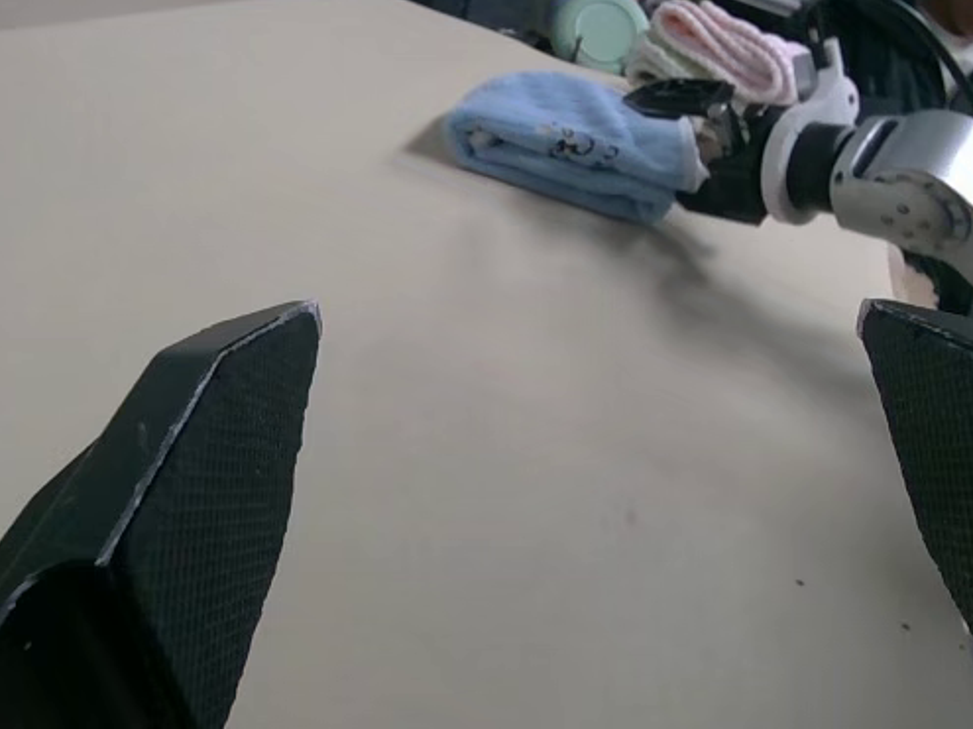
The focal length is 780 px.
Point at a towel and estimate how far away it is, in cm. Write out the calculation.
Position in the image: (561, 138)
Endpoints: (462, 102), (701, 182)
Apparent size = sqrt((701 - 462)**2 + (182 - 102)**2) = 252 px
True size ~ 15.5 cm
Depth = focal length * true size / apparent size = 780 * 15.5 / 252 = 48.0 cm
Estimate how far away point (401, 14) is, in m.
0.801
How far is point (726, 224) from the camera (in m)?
0.533
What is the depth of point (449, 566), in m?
0.221
